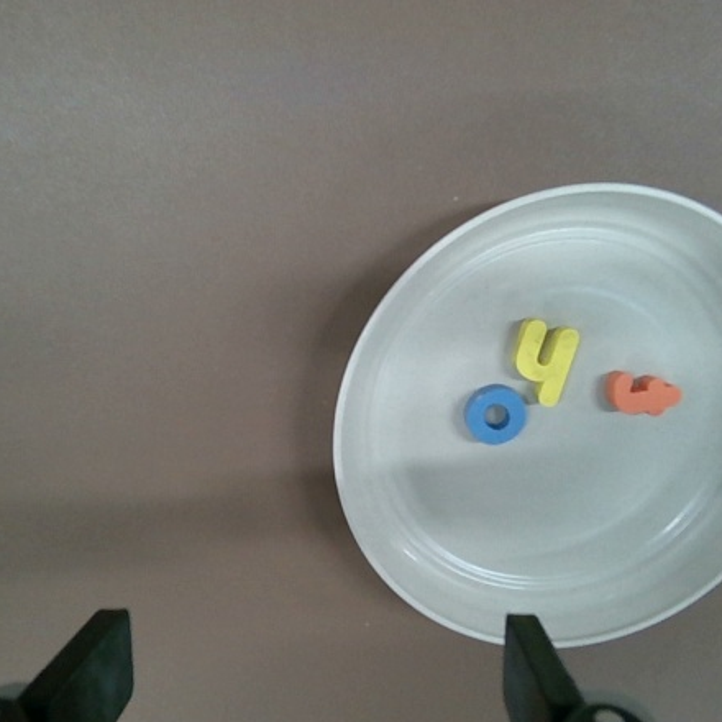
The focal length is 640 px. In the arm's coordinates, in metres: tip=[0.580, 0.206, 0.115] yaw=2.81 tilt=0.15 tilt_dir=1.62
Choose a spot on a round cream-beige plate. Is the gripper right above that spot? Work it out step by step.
Round cream-beige plate: at (347, 430)
Where the gripper would land: (321, 462)
Offset right in the picture ≈ 0.011 m
Offset up in the picture ≈ 0.022 m
Picture right, in the arm's axes = (cos(yaw), sin(yaw)) = (cos(2.81), sin(2.81)) = (-0.946, 0.326)
Picture up, in the arm's axes = (-sin(yaw), cos(yaw)) = (-0.326, -0.946)
Move = offset right × picture right + offset up × picture up = 0.011 × (-0.946, 0.326) + 0.022 × (-0.326, -0.946) = (-0.018, -0.017) m
New position = tip + move = (0.580, 0.206) + (-0.018, -0.017) = (0.562, 0.189) m
Distance to move = √((-0.018)² + (-0.017)²) = 0.025 m
Lined up (within 0.02 m)? 0.025 ≥ 0.02, so no
